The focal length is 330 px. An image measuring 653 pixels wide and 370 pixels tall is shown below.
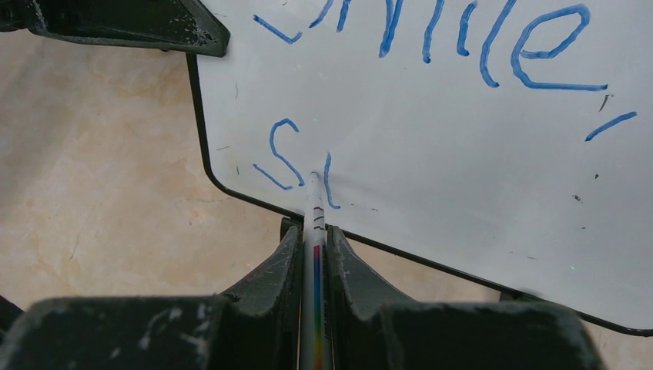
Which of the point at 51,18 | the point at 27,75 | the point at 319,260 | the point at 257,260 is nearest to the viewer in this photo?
the point at 319,260

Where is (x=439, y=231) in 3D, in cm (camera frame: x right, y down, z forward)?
(6.9, 2.7, 20.4)

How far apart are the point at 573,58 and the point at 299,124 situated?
128 millimetres

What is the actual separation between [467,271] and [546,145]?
9.8cm

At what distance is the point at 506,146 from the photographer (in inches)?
6.21

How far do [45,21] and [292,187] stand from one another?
5.87 inches

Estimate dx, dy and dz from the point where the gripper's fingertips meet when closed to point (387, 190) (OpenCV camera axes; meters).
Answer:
(0.040, -0.018, 0.049)

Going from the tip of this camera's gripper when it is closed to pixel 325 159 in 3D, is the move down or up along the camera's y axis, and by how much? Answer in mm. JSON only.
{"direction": "up", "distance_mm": 37}

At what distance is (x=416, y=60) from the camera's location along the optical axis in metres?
0.147

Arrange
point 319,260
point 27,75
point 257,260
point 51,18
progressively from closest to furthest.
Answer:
1. point 319,260
2. point 51,18
3. point 257,260
4. point 27,75

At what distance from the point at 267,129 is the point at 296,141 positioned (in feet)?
0.063

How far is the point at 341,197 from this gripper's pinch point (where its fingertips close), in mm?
68

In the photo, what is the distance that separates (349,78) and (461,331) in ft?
0.482

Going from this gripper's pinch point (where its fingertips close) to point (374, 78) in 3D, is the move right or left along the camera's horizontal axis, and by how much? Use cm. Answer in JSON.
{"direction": "right", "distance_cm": 2.7}

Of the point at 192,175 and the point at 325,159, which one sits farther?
the point at 192,175

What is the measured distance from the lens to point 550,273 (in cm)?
19.4

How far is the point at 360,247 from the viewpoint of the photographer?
24.9cm

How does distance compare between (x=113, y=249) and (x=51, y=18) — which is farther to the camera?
(x=113, y=249)

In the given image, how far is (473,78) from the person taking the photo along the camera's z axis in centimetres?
14.3

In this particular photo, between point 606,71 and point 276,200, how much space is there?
0.189m

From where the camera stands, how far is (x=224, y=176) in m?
0.239

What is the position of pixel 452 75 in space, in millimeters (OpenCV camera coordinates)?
(55, -49, 146)

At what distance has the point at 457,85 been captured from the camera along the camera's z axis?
148 mm

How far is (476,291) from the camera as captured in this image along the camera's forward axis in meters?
0.236

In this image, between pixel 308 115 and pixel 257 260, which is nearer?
pixel 308 115

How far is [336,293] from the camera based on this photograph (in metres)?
0.076

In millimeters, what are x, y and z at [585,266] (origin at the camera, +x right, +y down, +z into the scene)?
(144, 44, 183)
